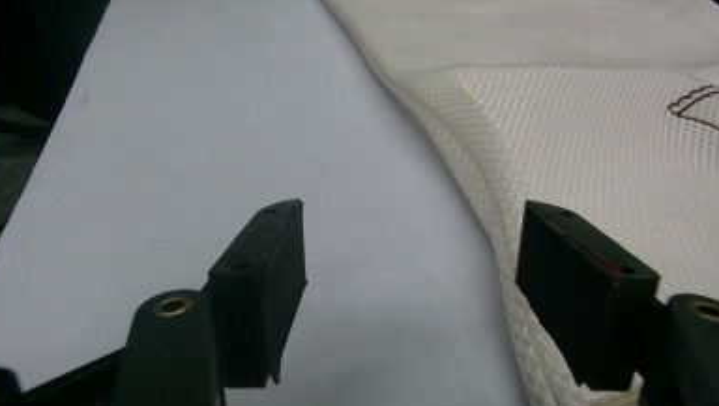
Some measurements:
- checking depth order, the spot at pixel (x=577, y=247) or the spot at pixel (x=660, y=122) nearer the camera?
- the spot at pixel (x=577, y=247)
- checking depth order, the spot at pixel (x=360, y=66) or the spot at pixel (x=317, y=115) nearer the camera?
- the spot at pixel (x=317, y=115)
- checking depth order, the spot at pixel (x=457, y=399) or the spot at pixel (x=231, y=178) nearer the camera?
- the spot at pixel (x=457, y=399)
- Camera distance of the spot at pixel (x=611, y=188)?
- 0.199 m
- Can you measure the spot at pixel (x=231, y=178) to the spot at pixel (x=360, y=66)?
- 0.130 m
- How far would I have to move to get from the spot at pixel (x=317, y=115) to the spot at pixel (x=660, y=122) in a straight line?
- 0.199 m
